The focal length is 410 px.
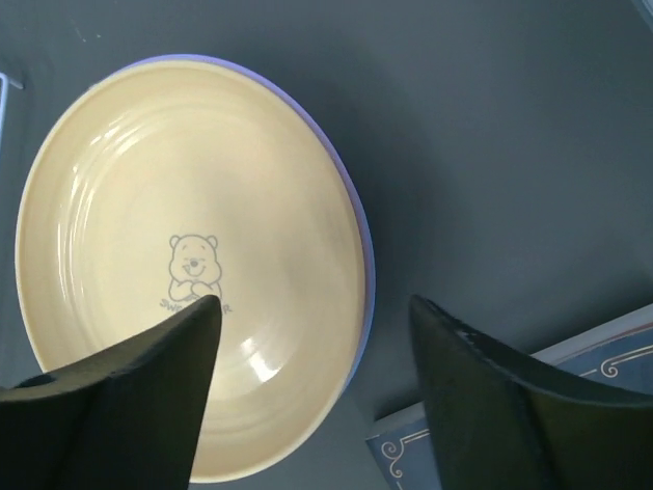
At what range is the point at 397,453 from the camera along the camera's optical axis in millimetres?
186

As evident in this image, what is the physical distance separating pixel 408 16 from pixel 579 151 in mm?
102

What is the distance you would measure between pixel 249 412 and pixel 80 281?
0.412ft

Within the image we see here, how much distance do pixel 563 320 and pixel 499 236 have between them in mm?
46

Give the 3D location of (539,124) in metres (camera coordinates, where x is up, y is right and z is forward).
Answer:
(0.054, 0.095, 0.181)

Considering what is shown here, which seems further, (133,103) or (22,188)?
(22,188)

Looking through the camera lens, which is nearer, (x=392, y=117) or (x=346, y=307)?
(x=346, y=307)

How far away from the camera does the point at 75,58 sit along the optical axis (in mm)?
264

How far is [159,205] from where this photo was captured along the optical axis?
22.1cm

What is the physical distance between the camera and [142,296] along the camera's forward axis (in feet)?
0.748

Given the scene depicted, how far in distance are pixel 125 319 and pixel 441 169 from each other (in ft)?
0.626

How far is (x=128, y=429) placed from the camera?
7.7cm

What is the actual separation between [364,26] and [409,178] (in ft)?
0.263

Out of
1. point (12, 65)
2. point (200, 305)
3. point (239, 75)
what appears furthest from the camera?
point (12, 65)

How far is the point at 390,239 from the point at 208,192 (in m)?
0.097

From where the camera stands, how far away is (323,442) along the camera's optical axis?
21.7cm

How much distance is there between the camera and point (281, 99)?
0.542 ft

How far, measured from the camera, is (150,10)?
244 mm

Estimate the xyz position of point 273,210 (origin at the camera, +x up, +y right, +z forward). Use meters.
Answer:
(0.017, -0.026, 0.196)

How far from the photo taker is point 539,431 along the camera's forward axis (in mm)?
62

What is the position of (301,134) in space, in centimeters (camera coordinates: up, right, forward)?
(4.6, -1.0, 16.9)

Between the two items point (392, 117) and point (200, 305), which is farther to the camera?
point (392, 117)

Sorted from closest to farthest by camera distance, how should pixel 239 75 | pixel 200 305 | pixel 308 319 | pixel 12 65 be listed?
pixel 200 305 → pixel 239 75 → pixel 308 319 → pixel 12 65
